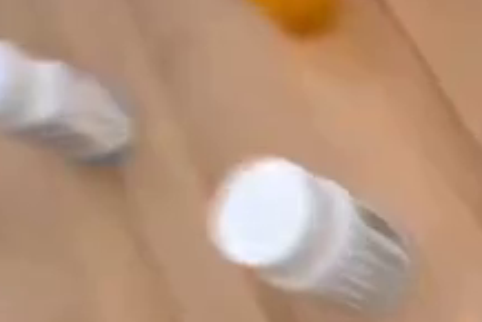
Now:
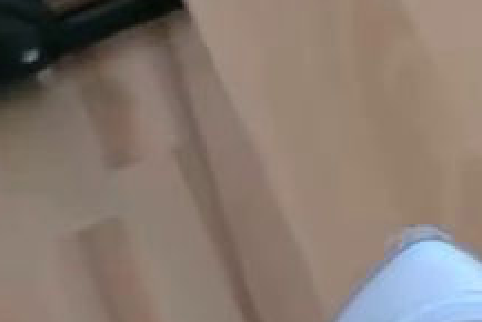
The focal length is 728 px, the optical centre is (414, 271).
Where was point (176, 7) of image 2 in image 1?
out of view
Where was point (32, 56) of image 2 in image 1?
out of view
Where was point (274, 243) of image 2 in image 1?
out of view
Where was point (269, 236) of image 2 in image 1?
out of view
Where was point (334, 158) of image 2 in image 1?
out of view
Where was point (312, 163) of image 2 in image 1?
out of view
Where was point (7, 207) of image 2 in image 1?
out of view
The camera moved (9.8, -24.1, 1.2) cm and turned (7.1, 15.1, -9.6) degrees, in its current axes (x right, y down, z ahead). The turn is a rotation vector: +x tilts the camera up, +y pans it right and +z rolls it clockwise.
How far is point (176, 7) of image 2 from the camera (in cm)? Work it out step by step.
Same point in image 1: out of view, so can't triangulate
Depth ≈ 48.7 cm
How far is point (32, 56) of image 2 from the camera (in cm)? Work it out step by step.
Same point in image 1: out of view, so can't triangulate
Depth ≈ 45.4 cm
